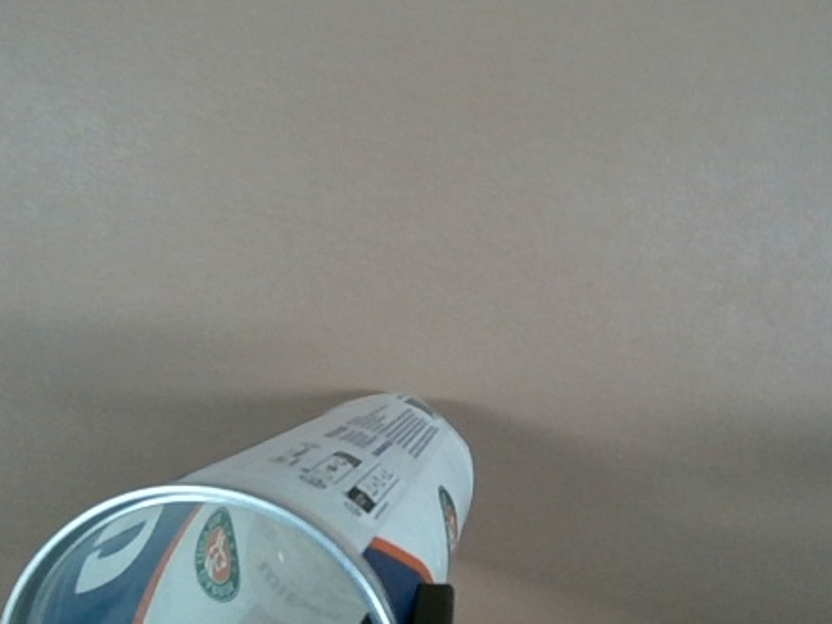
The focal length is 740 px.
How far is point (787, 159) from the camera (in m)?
0.336
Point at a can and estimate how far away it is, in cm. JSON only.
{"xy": [229, 570], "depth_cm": 21.4}
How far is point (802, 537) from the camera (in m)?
0.355
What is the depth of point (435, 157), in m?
0.335
